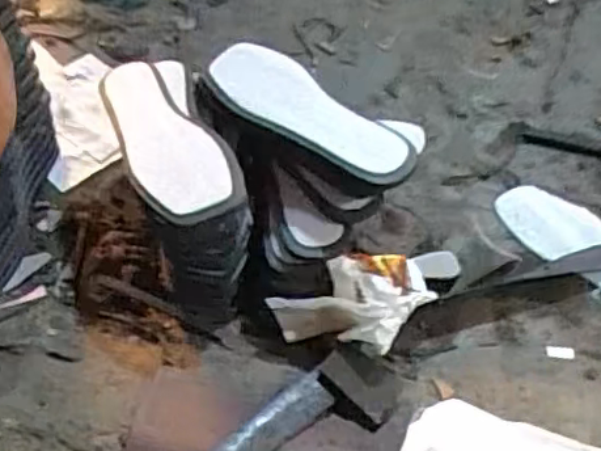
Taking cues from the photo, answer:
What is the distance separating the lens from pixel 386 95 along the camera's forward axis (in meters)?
0.992

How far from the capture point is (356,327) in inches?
27.57

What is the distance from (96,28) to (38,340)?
56.8 centimetres

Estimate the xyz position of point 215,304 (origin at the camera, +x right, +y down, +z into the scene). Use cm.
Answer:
(-8.7, 8.1, 75.9)

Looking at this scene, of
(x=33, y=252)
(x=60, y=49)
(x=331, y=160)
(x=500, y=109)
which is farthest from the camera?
(x=60, y=49)

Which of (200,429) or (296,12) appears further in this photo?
(296,12)

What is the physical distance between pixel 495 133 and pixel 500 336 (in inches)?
11.11

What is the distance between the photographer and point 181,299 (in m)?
0.762

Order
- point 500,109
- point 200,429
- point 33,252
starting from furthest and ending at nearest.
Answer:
point 500,109 > point 33,252 > point 200,429

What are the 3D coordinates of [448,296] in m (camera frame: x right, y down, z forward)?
(0.152, 0.073, 0.774)

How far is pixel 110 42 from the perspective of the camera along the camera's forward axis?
1.071 metres

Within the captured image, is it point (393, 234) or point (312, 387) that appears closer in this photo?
point (312, 387)

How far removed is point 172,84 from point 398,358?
392 millimetres

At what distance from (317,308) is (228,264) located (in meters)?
0.098

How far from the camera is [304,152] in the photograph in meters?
0.749

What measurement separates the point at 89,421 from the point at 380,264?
0.327 meters

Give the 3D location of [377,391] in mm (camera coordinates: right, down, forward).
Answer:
(70, 150, 681)

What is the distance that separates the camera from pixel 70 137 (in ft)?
3.152

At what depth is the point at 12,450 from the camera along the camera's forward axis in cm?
61.8

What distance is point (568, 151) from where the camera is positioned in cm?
91.5

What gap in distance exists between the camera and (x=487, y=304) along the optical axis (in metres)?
0.778

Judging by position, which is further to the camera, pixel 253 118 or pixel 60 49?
pixel 60 49

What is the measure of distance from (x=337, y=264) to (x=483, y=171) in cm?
27.1
